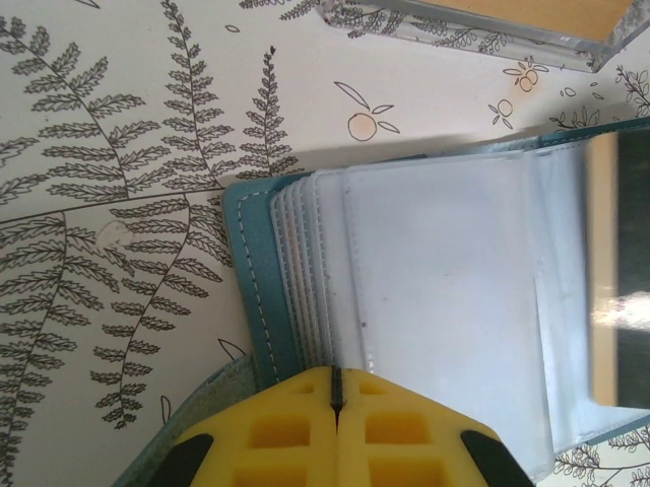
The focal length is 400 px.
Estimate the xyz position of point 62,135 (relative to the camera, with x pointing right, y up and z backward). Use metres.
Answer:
(-0.057, 0.023, -0.084)

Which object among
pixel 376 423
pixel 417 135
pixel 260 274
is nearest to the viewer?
pixel 376 423

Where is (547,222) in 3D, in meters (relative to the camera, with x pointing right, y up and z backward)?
(0.065, 0.006, -0.116)

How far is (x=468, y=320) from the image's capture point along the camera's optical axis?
10.3 centimetres

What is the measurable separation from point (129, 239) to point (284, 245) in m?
0.035

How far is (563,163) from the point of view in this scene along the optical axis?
116 millimetres

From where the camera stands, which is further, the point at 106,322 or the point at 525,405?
the point at 525,405

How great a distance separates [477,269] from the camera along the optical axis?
10.4 cm

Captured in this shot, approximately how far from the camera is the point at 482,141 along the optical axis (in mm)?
123

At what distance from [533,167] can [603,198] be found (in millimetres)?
25

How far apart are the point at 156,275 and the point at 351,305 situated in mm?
45

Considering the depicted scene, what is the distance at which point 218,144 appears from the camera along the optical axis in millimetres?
95

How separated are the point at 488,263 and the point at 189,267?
7.6cm

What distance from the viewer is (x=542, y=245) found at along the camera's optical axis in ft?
0.376

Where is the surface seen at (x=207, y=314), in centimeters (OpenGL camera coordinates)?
(-2.9, -1.7, -9.4)

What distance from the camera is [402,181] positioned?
0.095 meters

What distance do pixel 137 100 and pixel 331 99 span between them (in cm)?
4.8

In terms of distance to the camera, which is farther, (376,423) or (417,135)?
(417,135)

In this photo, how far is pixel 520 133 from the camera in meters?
0.129

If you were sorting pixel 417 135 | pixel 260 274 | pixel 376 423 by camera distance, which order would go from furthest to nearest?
pixel 417 135 → pixel 260 274 → pixel 376 423

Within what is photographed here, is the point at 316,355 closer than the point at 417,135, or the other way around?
the point at 316,355

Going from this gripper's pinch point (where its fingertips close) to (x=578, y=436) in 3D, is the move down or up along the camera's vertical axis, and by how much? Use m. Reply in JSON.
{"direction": "down", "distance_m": 0.029}

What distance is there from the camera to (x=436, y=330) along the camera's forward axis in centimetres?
10.0

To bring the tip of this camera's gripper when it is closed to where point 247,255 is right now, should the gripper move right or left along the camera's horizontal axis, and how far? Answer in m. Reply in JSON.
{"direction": "left", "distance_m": 0.021}

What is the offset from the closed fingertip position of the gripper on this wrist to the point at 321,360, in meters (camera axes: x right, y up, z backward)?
(-0.003, 0.007, 0.000)

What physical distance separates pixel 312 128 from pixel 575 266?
90 mm

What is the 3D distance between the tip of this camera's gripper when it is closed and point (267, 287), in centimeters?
2.9
